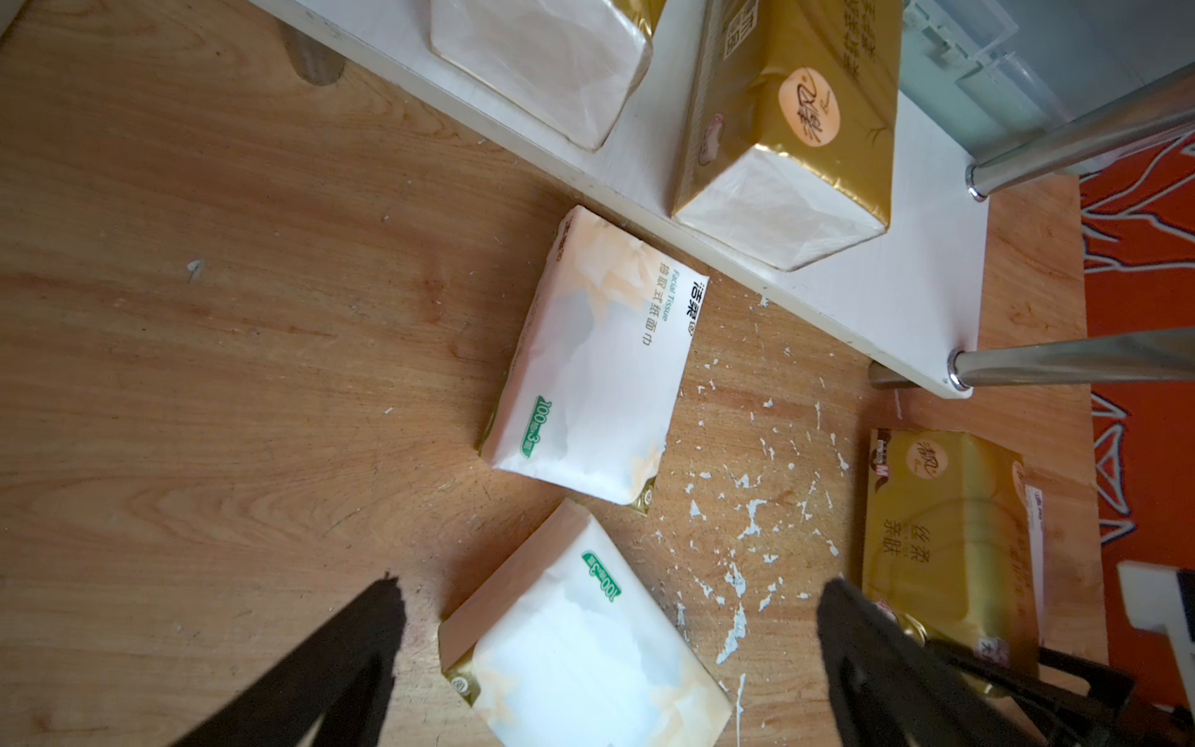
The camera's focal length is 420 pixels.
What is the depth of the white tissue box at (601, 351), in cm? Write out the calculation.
Physical span ≈ 12.9 cm
Opposite edges: (562, 485), (635, 238)
Span in the image = sqrt((635 - 562)^2 + (485 - 238)^2) = 258 px
Depth = focal length * physical span / span in the image = 420 * 12.9 / 258 = 21.0 cm
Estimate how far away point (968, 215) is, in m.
0.346
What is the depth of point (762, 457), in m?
0.317
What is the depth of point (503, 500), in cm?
24.1
